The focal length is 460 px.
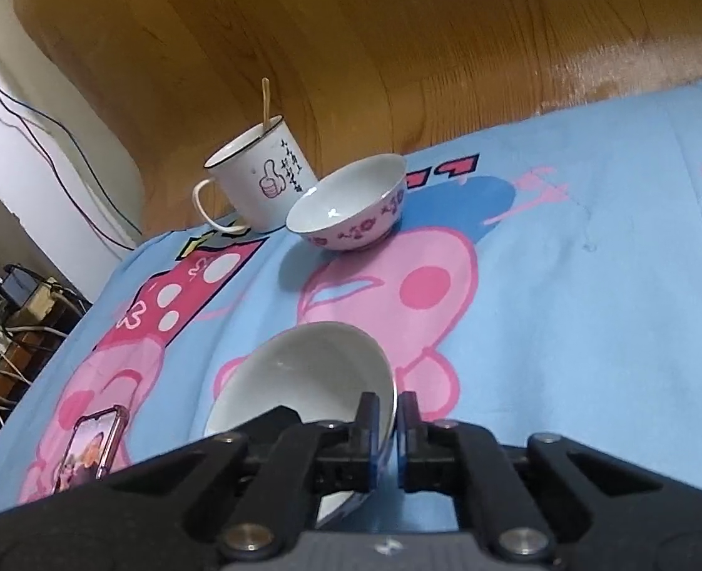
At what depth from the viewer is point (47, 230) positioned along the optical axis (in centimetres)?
66.2

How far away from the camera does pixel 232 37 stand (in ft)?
1.522

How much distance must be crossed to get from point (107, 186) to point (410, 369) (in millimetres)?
697

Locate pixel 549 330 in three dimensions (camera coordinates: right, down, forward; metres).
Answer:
(0.085, 0.019, 0.188)

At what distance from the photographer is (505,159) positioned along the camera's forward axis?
319mm

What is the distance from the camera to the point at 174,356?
0.345m

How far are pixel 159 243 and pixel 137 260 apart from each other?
0.129 ft

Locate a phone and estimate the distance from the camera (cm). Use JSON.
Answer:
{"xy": [92, 445], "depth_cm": 31.1}

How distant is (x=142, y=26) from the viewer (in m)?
0.471

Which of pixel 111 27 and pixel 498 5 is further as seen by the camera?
pixel 111 27

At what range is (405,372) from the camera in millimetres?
217

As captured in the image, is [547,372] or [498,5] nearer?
[547,372]

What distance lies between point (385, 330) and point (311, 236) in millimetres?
87

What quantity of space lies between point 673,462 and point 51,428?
49.4 cm

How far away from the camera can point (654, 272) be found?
0.580ft

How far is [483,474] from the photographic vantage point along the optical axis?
7.3 centimetres

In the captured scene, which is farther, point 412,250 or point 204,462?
point 412,250

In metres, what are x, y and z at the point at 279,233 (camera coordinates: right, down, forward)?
(-0.067, -0.048, 0.432)
